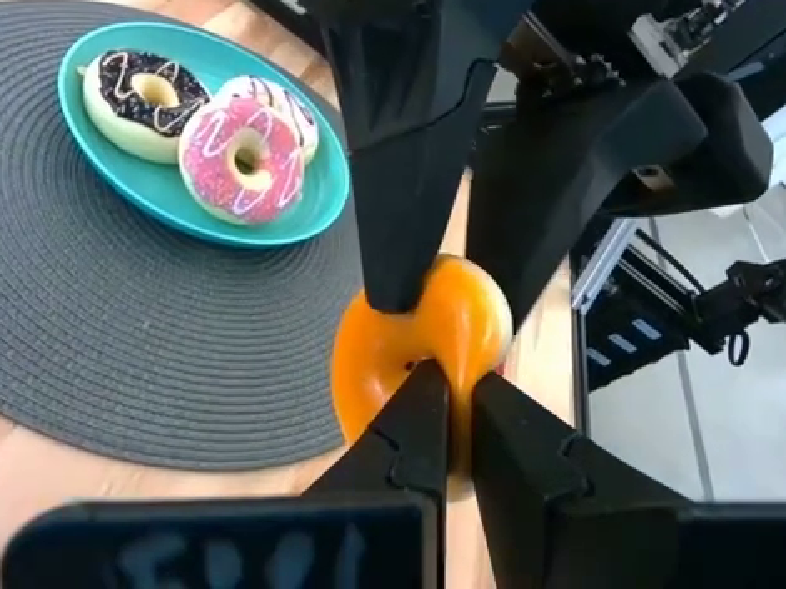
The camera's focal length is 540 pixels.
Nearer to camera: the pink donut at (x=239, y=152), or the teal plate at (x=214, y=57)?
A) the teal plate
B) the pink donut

B) the pink donut

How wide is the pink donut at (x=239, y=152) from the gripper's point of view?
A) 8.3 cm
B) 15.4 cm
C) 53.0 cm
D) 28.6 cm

A) 8.3 cm

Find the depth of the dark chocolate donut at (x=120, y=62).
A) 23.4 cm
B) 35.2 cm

B) 35.2 cm

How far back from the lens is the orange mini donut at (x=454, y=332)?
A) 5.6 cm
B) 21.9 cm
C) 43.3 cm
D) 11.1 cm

D) 11.1 cm

